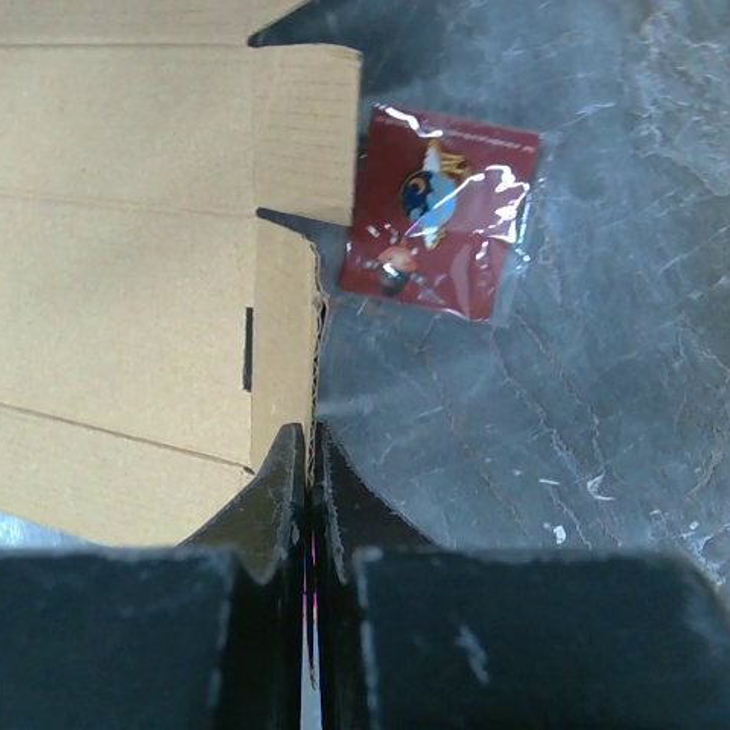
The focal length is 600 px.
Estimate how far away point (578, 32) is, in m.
0.20
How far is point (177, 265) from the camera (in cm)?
21.7
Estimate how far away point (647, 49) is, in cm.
20.3
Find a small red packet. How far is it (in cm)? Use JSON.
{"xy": [443, 181], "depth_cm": 21.3}
